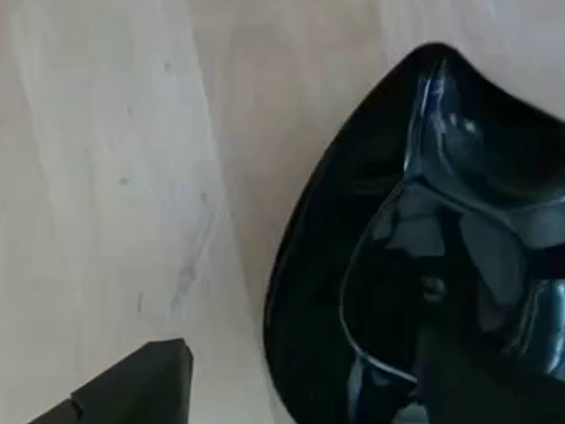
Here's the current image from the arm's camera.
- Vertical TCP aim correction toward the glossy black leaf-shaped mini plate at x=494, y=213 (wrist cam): Up
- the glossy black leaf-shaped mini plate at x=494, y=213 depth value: 4.4 inches
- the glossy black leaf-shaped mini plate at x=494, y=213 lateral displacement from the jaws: 1.6 inches to the right
